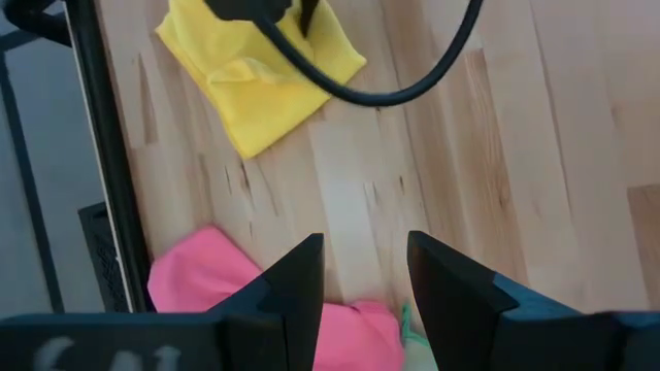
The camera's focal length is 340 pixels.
**Question:** Please estimate how far the yellow towel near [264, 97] lies ahead of the gripper tips along its pointing axis.
1. 43.4 cm
2. 14.8 cm
3. 25.4 cm
4. 8.7 cm
**Answer:** 3

**Question:** how far to the pink cloth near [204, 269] from the fingertips
1. 30.2 cm
2. 16.1 cm
**Answer:** 1

**Question:** Should you shift left or right to be lined up with the yellow towel?
1. left
2. right
**Answer:** 1

**Question:** Up or down relative to the camera picture to get the arm pointing at the yellow towel?
1. up
2. down
**Answer:** 1

